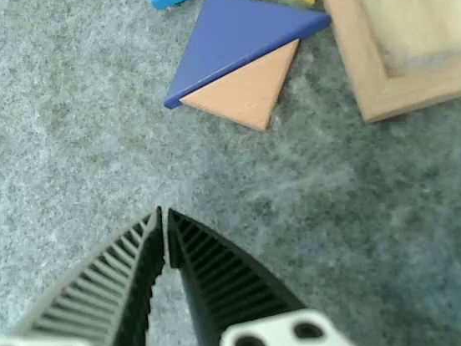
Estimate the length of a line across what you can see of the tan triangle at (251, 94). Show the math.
Real span ≈ 2.4 cm
Endpoints: (238, 68), (267, 125)
Apparent span = √((267 - 238)² + (125 - 68)²) = 64 px
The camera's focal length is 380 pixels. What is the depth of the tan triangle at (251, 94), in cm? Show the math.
Depth = focal length · real span / apparent span = 380 · 2.4 / 64 = 14.2 cm
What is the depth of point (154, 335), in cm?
15.0
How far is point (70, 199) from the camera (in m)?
0.17
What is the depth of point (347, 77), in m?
0.13
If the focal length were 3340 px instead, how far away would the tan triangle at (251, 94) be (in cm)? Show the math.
Depth = focal length · real span / apparent span = 3340 · 2.4 / 64 = 125.2 cm
